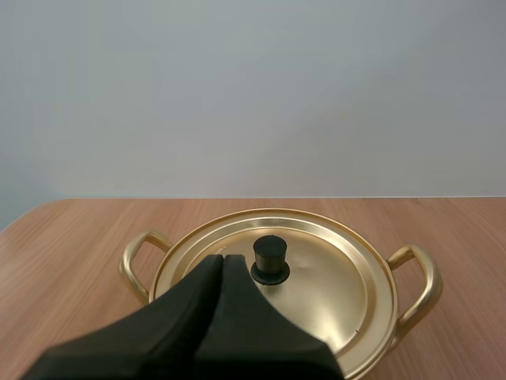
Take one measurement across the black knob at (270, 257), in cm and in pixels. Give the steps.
Real size ≈ 3.2 cm
Opposite edges: (270, 235), (270, 284)
Size in pixels = 284 - 235 = 49 px
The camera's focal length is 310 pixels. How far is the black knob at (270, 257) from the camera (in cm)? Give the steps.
Depth = focal length · real size / size in pixels = 310 · 3.2 / 49 = 20.2 cm
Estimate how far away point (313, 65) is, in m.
0.350
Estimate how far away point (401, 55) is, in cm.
34.2
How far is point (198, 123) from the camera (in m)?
0.389
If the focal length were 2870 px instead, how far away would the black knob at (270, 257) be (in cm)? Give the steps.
Depth = focal length · real size / size in pixels = 2870 · 3.2 / 49 = 187.4 cm
